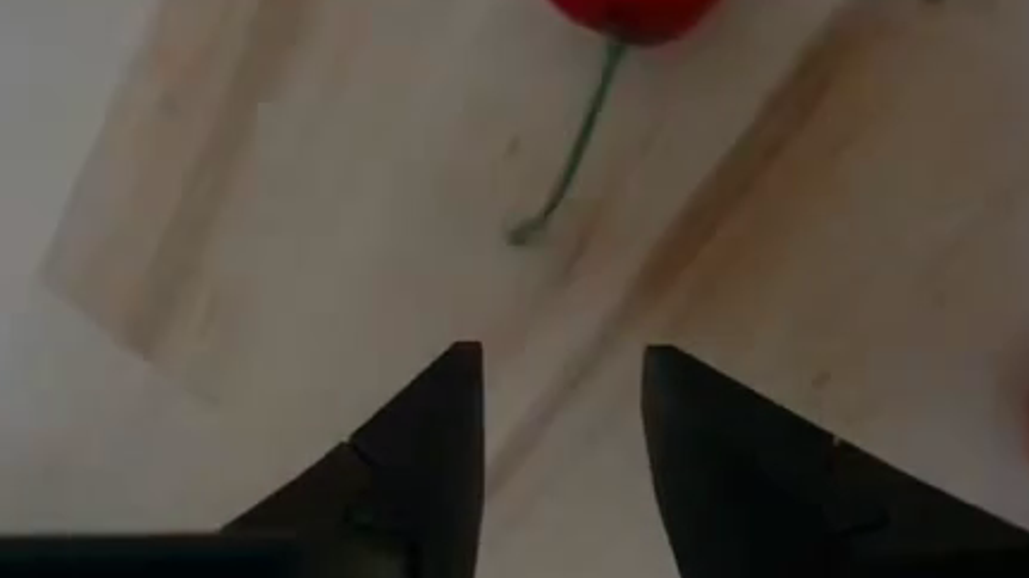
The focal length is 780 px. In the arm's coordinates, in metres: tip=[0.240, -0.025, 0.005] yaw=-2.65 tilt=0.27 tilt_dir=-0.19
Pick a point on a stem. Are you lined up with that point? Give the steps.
Stem: pixel (531, 225)
Spot straight below the gripper: (578, 350)
Error right in the image ≈ -0.007 m
Error up in the image ≈ 0.020 m
Image right, in the arm's axes = (cos(yaw), sin(yaw)) = (cos(-2.65), sin(-2.65)) = (-0.882, -0.472)
Image up, in the arm's axes = (-sin(yaw), cos(yaw)) = (0.472, -0.882)
Move = error right × image right + error up × image up = -0.007 × (-0.882, -0.472) + 0.020 × (0.472, -0.882) = (0.016, -0.014) m
New position = tip + move = (0.240, -0.025) + (0.016, -0.014) = (0.256, -0.039) m
Length of the move = √(0.016² + (-0.014)²) = 0.021 m
Lined up (within 0.02 m)? 0.021 ≥ 0.02, so no
